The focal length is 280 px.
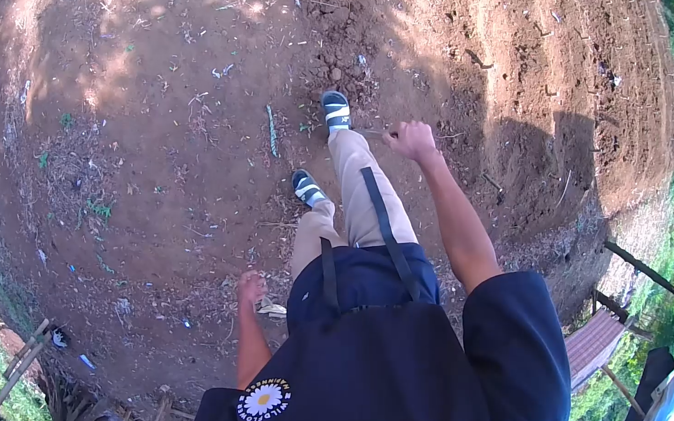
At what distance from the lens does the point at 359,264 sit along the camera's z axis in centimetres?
54.4

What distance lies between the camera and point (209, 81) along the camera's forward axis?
113.5cm

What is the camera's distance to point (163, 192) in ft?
4.08

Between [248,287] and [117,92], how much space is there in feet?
4.04

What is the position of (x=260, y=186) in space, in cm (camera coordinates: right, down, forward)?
(-38.2, -12.3, 137.8)

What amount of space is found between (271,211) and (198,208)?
0.39 m

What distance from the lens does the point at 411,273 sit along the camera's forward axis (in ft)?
1.68

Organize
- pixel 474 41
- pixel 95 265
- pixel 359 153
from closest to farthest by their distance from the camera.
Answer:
pixel 359 153
pixel 474 41
pixel 95 265

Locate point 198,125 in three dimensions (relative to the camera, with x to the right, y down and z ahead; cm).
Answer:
(-66.6, -41.5, 120.3)

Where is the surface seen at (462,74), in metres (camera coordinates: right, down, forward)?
(0.670, -0.687, 1.228)

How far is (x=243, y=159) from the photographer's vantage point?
4.296ft

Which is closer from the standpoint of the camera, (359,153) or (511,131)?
(359,153)

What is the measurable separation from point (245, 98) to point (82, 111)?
39.30 inches

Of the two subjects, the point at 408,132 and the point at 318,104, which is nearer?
the point at 408,132

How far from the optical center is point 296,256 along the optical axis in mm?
753

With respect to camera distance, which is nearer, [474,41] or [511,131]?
[474,41]

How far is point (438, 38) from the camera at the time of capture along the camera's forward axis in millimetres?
1217

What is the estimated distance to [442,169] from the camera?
1.640ft

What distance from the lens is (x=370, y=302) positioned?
0.47 metres

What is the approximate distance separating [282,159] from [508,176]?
1309mm

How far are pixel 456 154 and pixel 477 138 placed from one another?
5.94 inches

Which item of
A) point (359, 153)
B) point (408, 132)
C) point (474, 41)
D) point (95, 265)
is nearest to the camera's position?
point (408, 132)

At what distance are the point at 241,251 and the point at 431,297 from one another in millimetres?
1227
